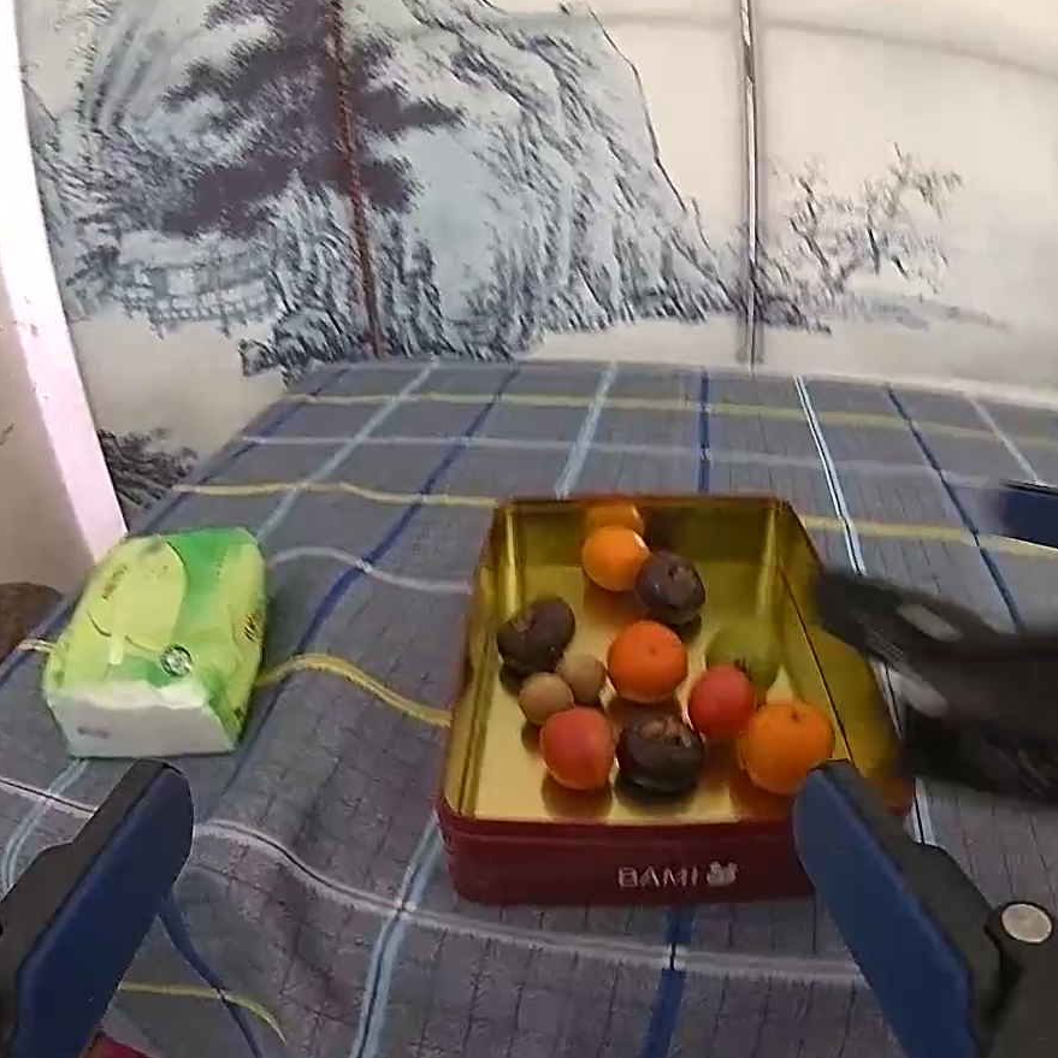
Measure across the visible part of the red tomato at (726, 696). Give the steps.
Real size ≈ 3.4 cm
Opposite edges: (697, 733), (746, 673)
Size in pixels = √((746 - 697)² + (733 - 673)²) = 77 px
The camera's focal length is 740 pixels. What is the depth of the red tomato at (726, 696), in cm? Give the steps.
Depth = focal length · real size / size in pixels = 740 · 3.4 / 77 = 32.7 cm
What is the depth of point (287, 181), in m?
0.835
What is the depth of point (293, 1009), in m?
0.223
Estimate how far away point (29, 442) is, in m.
1.001
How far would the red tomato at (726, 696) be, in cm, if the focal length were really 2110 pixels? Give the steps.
Depth = focal length · real size / size in pixels = 2110 · 3.4 / 77 = 93.2 cm
